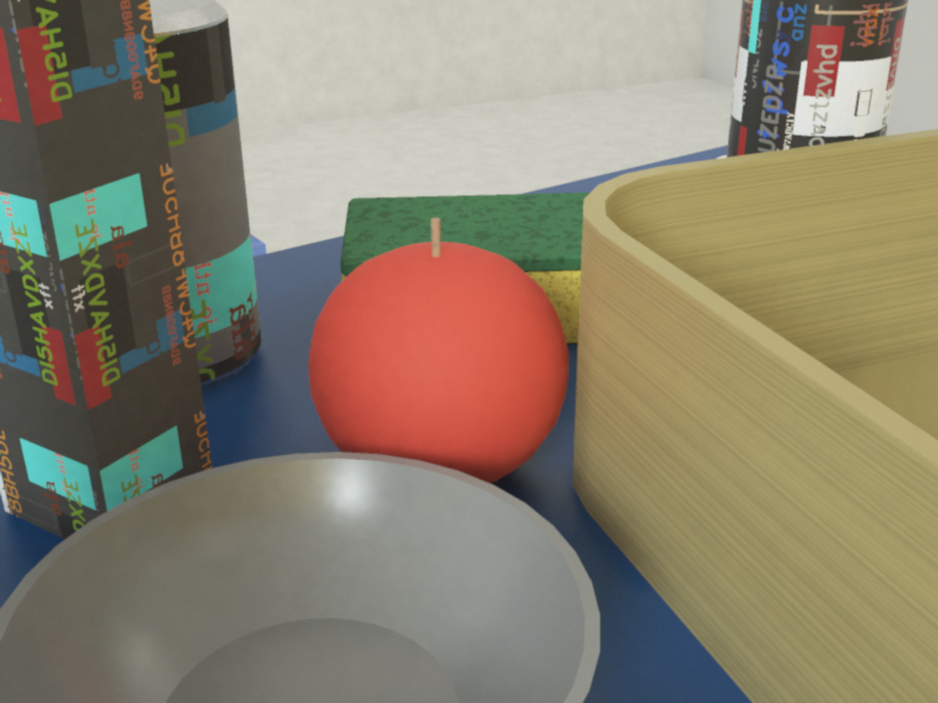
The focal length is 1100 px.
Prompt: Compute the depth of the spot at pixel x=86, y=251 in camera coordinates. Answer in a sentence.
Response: The estimated depth of the spot at pixel x=86, y=251 from the camera is 9.9 in.

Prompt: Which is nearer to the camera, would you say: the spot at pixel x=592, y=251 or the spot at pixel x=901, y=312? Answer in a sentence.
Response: Between the spot at pixel x=592, y=251 and the spot at pixel x=901, y=312, the lens is nearest to the spot at pixel x=592, y=251.

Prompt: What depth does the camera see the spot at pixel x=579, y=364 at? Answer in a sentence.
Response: The camera is separated from the spot at pixel x=579, y=364 by 11.7 in.

